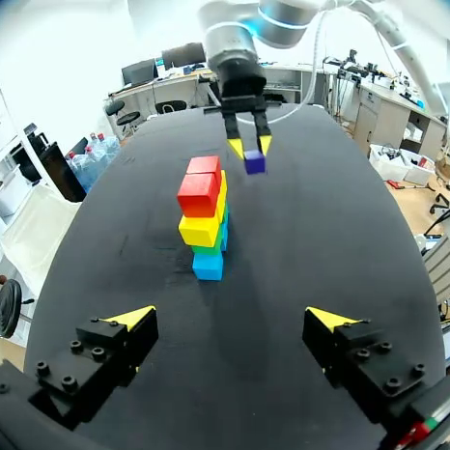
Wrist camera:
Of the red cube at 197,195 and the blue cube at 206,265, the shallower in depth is the red cube.
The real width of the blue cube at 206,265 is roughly 3.5 centimetres.
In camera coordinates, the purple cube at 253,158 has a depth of 30.8 centimetres.
